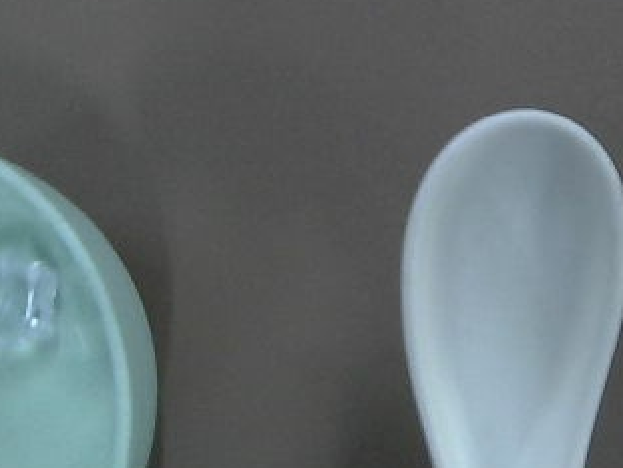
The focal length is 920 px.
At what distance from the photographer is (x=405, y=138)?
0.25m

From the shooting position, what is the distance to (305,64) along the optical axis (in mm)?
262

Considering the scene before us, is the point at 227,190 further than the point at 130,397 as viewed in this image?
Yes

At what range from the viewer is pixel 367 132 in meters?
0.26

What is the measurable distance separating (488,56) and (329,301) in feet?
0.27

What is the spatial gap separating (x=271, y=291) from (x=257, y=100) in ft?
0.18

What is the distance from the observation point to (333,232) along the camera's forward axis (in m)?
0.26

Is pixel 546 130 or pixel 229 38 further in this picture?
pixel 229 38

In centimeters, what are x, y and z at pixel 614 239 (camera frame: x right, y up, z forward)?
(5.8, -0.1, 17.3)

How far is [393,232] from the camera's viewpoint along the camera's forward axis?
25.6cm

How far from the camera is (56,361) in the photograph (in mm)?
277

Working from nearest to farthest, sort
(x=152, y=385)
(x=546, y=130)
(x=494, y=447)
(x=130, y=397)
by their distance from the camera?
(x=494, y=447)
(x=546, y=130)
(x=130, y=397)
(x=152, y=385)

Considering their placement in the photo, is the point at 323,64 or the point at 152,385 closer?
the point at 152,385

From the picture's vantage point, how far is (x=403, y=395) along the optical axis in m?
0.26

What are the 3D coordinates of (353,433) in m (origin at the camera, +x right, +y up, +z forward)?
(0.012, -0.054, 0.260)

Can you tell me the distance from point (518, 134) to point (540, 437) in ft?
0.18

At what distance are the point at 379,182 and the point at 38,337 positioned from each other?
0.349 feet

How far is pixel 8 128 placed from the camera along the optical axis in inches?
11.30

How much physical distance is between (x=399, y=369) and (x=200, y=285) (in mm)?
62

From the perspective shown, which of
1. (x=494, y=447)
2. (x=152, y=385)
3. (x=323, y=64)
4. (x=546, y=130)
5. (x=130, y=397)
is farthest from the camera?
(x=323, y=64)

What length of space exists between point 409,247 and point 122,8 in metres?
0.15

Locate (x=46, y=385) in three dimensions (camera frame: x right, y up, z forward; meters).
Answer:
(-0.074, -0.042, 0.278)

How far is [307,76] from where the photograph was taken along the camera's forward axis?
261 mm
